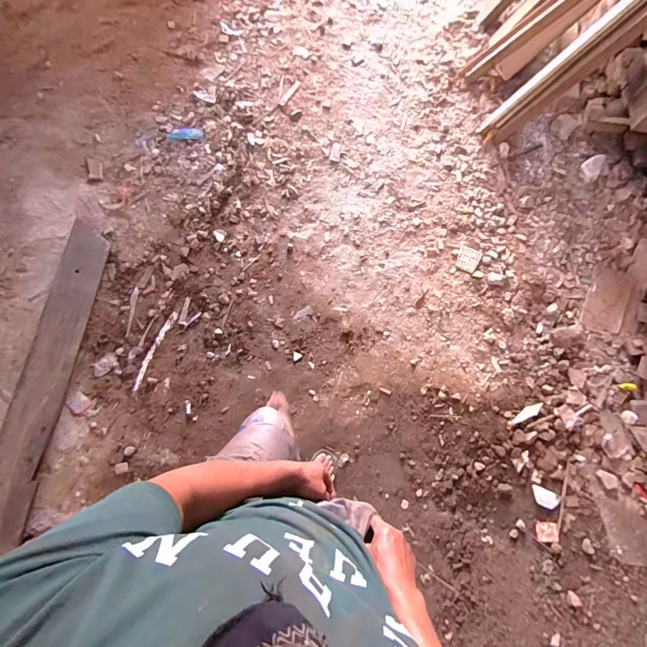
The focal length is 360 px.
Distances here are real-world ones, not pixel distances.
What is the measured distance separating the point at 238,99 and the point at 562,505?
2.25m

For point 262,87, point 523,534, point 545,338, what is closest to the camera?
point 523,534

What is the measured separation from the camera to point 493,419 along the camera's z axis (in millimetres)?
1472

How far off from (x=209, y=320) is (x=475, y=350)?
1.14m

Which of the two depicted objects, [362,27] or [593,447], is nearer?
[593,447]

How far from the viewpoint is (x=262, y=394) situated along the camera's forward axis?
4.763 ft

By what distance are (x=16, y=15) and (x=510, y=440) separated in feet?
9.62

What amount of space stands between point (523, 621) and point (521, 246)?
1.47m

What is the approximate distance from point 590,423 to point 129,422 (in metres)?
1.84

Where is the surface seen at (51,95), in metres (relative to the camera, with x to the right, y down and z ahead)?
(-1.165, -0.971, 1.525)

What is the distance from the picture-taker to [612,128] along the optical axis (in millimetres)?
1663

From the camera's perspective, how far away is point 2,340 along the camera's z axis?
1.36m

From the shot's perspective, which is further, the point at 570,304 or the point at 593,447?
the point at 570,304

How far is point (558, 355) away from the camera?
1526mm

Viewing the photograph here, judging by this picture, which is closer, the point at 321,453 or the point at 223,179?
the point at 321,453

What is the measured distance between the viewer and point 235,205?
5.350 ft

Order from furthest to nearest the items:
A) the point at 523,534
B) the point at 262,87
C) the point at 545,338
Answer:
1. the point at 262,87
2. the point at 545,338
3. the point at 523,534

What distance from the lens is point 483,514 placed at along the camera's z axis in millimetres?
1405

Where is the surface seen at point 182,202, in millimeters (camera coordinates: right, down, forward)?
(-640, -543, 1615)

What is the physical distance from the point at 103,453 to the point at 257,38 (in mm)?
2047

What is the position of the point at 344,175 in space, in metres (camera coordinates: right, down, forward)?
(0.094, -0.694, 1.694)

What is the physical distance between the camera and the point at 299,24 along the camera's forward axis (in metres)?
1.85

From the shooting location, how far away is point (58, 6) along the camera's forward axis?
1720mm
